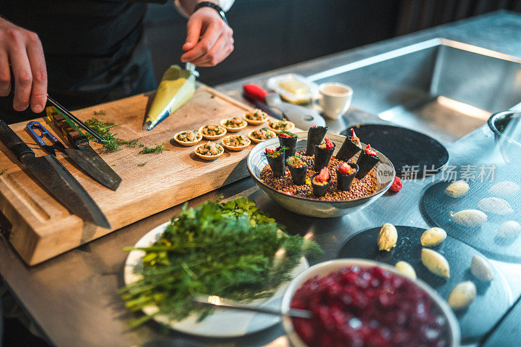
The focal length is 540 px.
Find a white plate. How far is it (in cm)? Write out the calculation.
Pixel: (219, 316)
Edge pixels: (124, 270), (273, 325)
Apparent size = √((273 − 124)² + (325 − 270)²) = 159 px
True size ≈ 20.2 cm
Depth = focal length × true size / apparent size = 540 × 20.2 / 159 = 68.6 cm
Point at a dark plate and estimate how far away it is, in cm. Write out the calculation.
Pixel: (459, 273)
Edge pixels: (361, 231), (505, 312)
Apparent size = √((505 − 361)² + (312 − 231)²) = 165 px
True size ≈ 23.7 cm
Depth = focal length × true size / apparent size = 540 × 23.7 / 165 = 77.6 cm
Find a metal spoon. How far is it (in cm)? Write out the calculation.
Pixel: (243, 307)
Edge pixels: (191, 298), (311, 316)
Apparent size = √((311 − 191)² + (316 − 298)²) = 121 px
True size ≈ 15.4 cm
Depth = focal length × true size / apparent size = 540 × 15.4 / 121 = 68.7 cm
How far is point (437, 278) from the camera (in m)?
0.765
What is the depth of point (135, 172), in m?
0.940
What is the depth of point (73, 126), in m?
1.015
